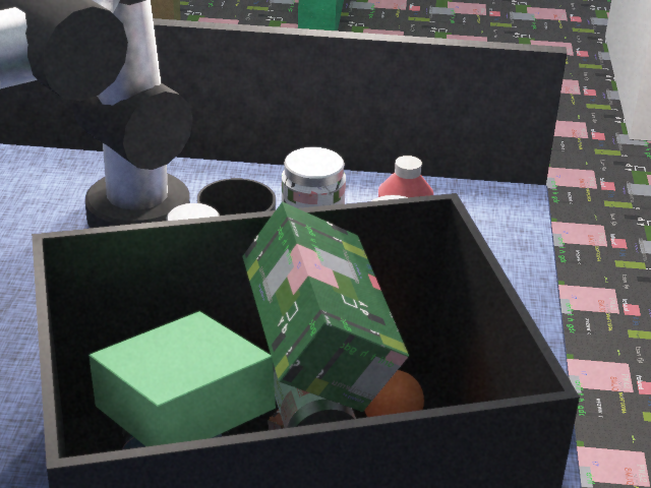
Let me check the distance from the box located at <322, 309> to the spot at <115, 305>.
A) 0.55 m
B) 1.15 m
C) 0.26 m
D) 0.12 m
C) 0.26 m
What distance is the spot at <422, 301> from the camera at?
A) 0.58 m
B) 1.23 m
B) 1.23 m
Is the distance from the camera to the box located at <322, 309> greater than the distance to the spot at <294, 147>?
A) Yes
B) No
B) No
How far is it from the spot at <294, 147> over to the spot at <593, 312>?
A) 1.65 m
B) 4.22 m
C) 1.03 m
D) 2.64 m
C) 1.03 m
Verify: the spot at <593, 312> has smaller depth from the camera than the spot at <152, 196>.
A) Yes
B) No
B) No
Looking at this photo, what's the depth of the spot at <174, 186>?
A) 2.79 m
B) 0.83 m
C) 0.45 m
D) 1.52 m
D) 1.52 m
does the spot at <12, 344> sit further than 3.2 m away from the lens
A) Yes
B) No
B) No
